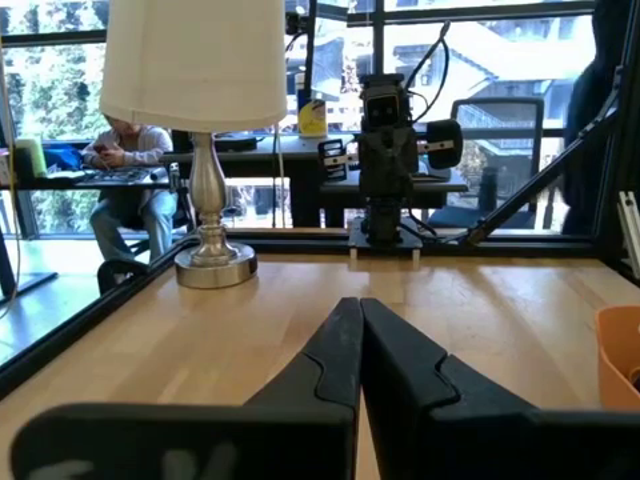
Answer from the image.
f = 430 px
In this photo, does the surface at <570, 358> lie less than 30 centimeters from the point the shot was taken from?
Nope.
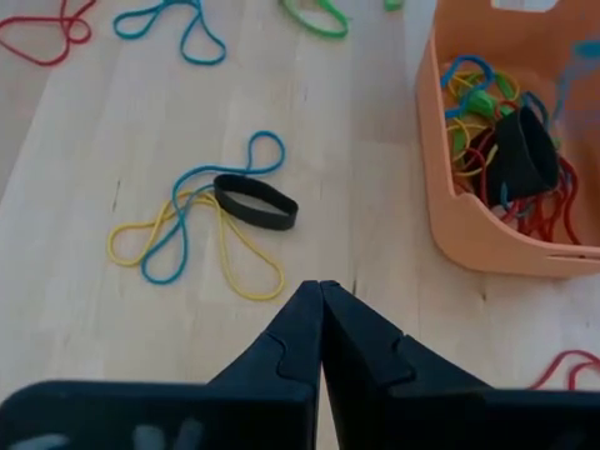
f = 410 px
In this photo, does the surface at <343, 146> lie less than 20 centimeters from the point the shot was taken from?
Nope.
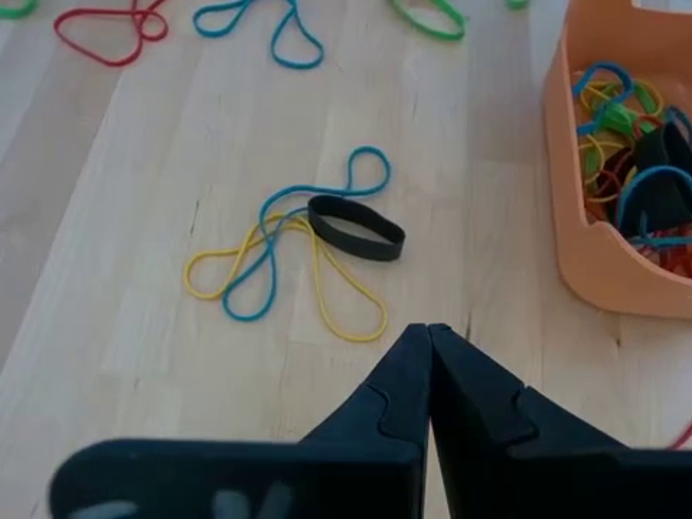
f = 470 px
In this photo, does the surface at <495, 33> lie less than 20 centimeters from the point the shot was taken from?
Nope.
